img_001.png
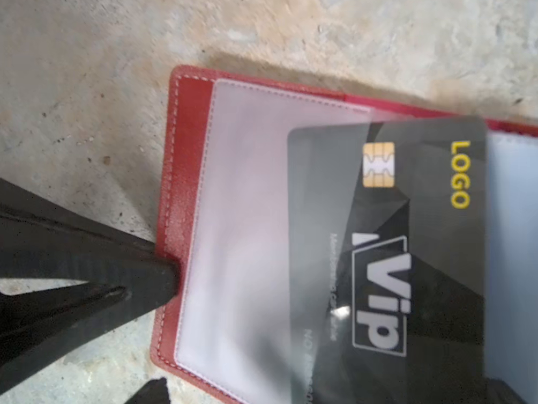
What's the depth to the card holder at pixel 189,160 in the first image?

Roughly 12.6 cm from the viewpoint.

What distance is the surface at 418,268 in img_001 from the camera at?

Close to 8.4 cm.

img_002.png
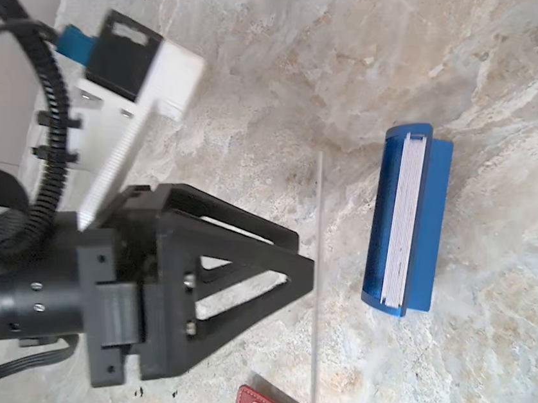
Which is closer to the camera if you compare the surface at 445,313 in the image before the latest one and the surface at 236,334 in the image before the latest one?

Looks like the surface at 445,313 in the image before the latest one.

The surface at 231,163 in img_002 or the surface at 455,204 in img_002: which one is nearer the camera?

It's the surface at 455,204 in img_002.

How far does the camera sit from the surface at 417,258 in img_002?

27.3 cm, roughly.

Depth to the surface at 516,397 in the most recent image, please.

It's roughly 23.9 cm from the lens.

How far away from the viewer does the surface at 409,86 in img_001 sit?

10.1 cm from the camera.

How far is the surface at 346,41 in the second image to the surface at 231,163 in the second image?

Estimated: 14.5 cm.

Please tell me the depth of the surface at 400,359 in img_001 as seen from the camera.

Depth: 8.8 cm.

